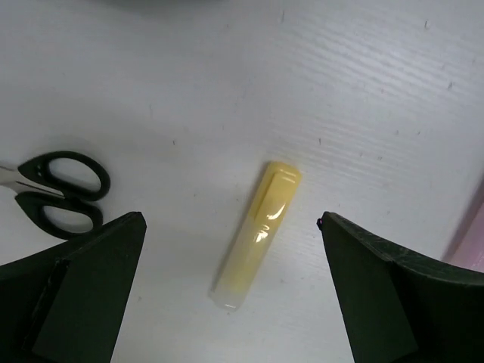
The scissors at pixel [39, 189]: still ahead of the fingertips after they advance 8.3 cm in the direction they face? no
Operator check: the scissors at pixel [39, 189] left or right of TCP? Pretty sure it's left.
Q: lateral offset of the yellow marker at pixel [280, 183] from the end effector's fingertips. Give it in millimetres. That's 29 mm right.
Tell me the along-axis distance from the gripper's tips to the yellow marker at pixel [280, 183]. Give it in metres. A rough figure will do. 0.04 m.
